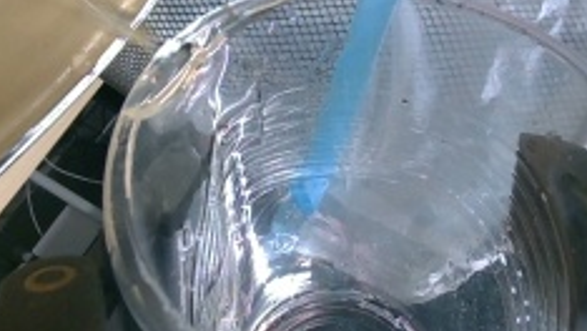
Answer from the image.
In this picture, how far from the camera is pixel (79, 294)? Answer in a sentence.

Pixel (79, 294) sits 6.7 centimetres from the camera.

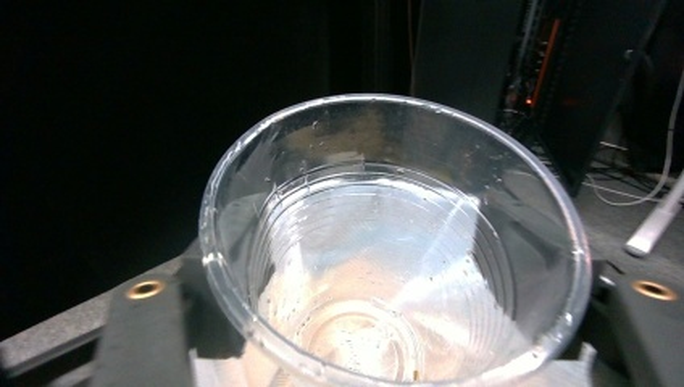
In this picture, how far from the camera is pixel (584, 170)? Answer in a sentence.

Pixel (584, 170) sits 141.0 centimetres from the camera.

